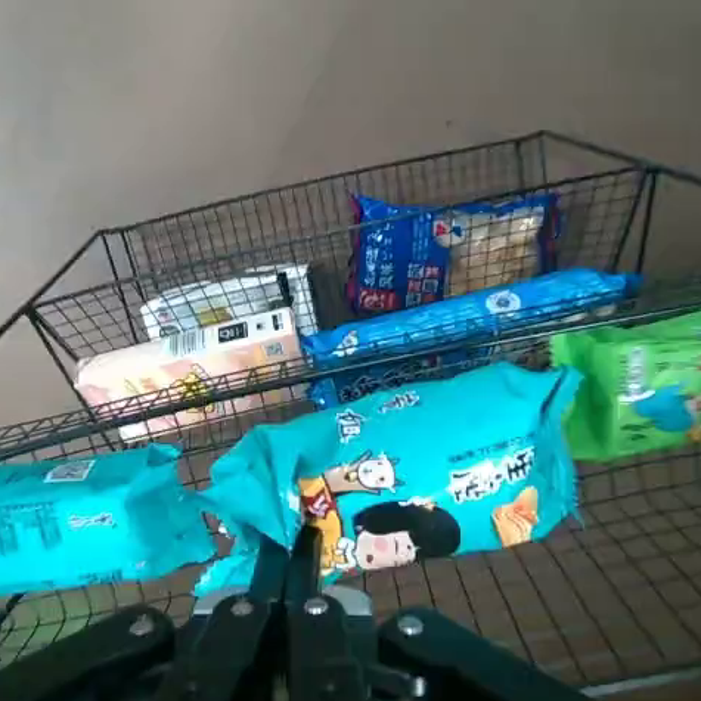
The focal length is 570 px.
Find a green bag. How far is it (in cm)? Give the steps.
Position in the image: (694, 377)
Edges: (673, 319), (695, 440)
Size in pixels = sqrt((695 - 673)^2 + (440 - 319)^2) = 123 px
True size: about 4.7 cm
Distance from the camera = focal length * true size / size in pixels = 570 * 4.7 / 123 = 21.8 cm
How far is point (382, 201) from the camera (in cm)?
56.0
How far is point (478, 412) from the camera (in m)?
0.15
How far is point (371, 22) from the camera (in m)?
0.52
